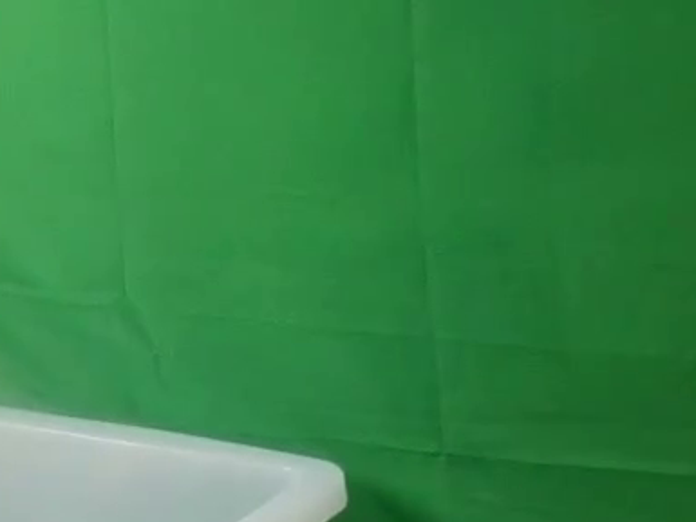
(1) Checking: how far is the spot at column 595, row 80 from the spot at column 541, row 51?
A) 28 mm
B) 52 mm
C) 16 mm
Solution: A
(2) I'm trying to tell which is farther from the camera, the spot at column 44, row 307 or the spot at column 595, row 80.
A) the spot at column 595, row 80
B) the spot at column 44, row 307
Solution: B
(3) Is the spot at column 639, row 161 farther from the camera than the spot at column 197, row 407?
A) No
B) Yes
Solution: A
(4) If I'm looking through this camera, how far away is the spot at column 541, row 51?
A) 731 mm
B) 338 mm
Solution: A
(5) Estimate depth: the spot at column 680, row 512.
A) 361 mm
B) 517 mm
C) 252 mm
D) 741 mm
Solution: D
